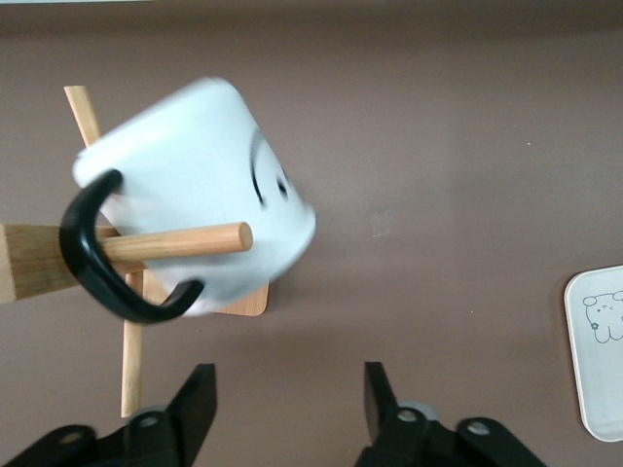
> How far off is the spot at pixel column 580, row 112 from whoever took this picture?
Somewhere near 18.7 in.
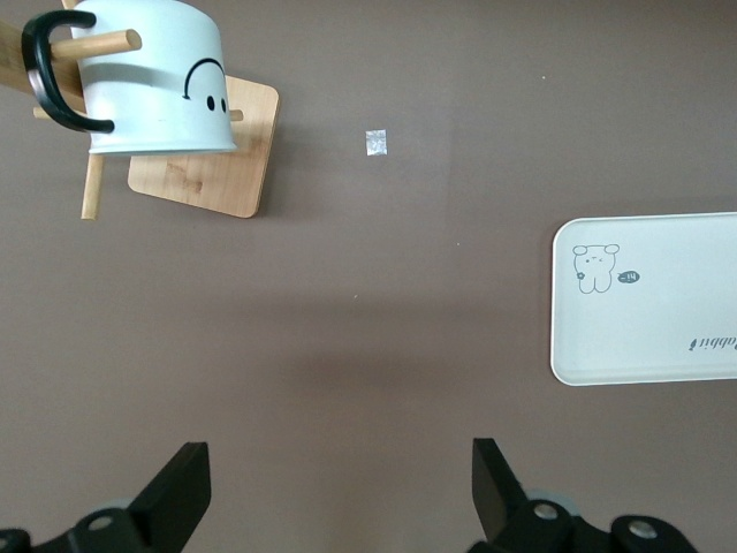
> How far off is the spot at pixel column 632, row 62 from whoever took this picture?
Somewhere near 20.9 in.
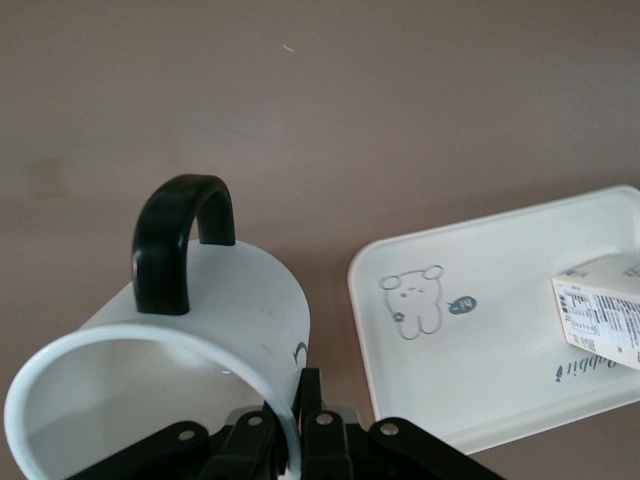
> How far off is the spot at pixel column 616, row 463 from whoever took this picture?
Somewhere near 16.1 in.
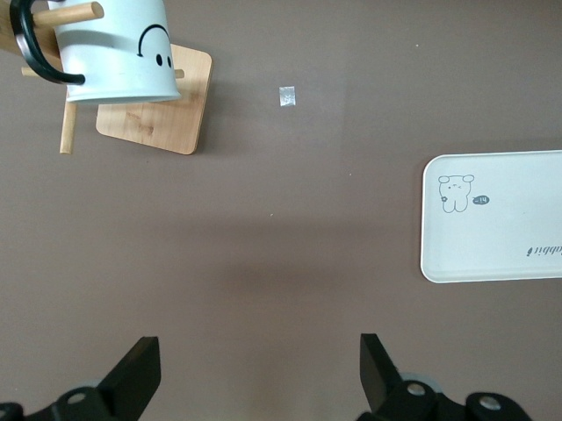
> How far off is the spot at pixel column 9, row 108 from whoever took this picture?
Somewhere near 21.3 in.
